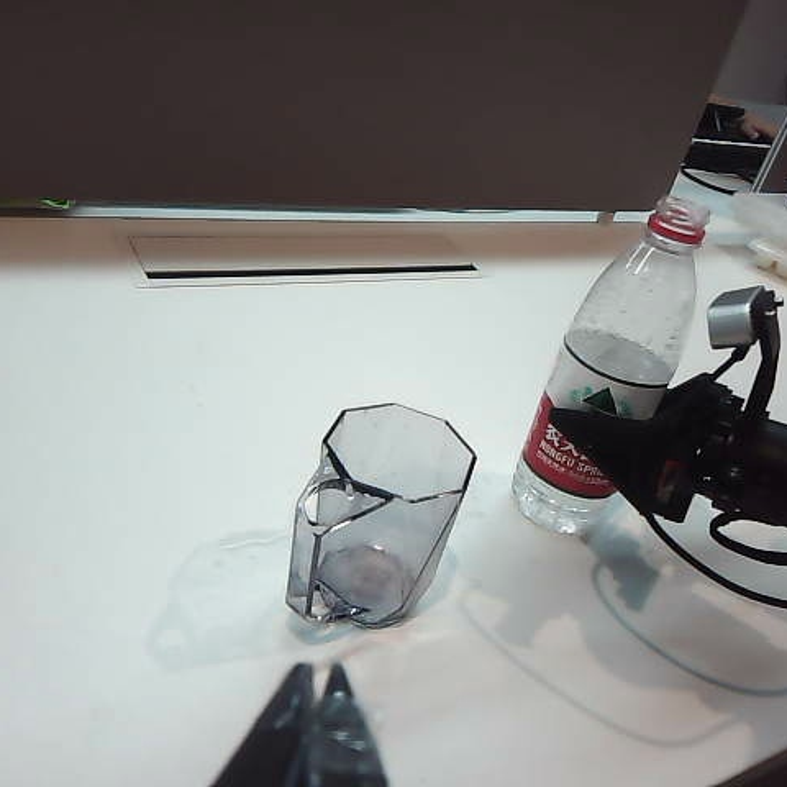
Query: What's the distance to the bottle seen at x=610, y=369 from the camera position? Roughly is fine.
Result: Around 43 cm
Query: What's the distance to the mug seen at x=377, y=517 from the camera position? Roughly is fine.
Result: Around 35 cm
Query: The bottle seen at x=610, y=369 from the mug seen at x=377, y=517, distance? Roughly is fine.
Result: Around 17 cm
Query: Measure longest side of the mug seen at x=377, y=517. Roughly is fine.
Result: Around 12 cm
